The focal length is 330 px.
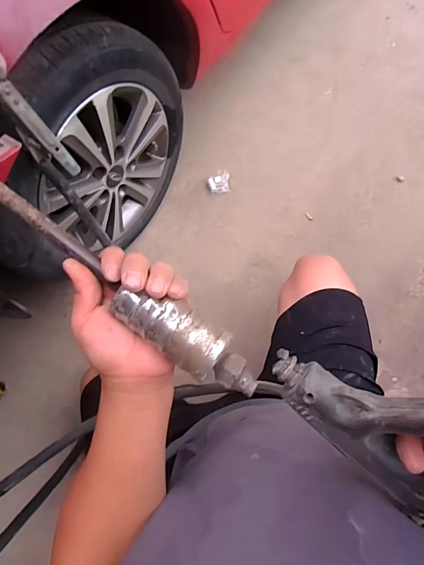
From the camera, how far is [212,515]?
0.983 ft

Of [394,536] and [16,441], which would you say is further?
[16,441]

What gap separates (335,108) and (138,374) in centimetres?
122.8

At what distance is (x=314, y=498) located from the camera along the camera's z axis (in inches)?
11.30

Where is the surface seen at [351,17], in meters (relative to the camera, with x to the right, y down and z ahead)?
(0.590, -1.120, 1.286)

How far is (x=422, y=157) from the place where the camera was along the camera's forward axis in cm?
103.5

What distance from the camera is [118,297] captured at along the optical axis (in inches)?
10.89

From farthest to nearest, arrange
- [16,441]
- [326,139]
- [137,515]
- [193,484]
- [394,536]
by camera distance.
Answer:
[326,139] > [16,441] > [193,484] > [137,515] > [394,536]

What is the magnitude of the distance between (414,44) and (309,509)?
64.82 inches

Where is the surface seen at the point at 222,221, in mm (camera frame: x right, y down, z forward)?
(33, -195, 1022)

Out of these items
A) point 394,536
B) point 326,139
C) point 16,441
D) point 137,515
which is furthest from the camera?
point 326,139

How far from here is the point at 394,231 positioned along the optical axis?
995mm

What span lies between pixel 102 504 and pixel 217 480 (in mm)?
111

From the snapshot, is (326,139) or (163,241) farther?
(326,139)

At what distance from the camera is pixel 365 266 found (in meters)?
0.952

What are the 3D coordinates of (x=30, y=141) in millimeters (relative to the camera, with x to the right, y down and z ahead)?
(-272, -212, 480)

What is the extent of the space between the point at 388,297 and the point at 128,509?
880 mm

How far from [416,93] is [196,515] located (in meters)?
1.436

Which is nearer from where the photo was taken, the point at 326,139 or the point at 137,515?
the point at 137,515

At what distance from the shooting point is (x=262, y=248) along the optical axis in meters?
0.968

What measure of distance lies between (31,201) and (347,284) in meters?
0.648

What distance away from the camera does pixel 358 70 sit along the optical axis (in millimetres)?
1183

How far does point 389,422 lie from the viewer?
22.0 centimetres
